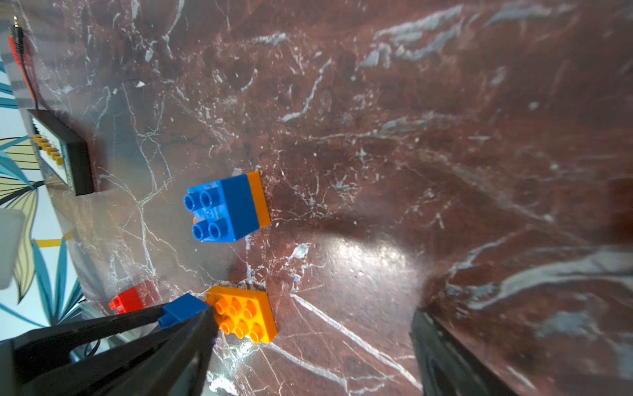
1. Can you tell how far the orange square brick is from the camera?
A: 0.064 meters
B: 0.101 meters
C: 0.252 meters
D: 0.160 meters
D
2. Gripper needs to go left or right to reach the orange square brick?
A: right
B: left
B
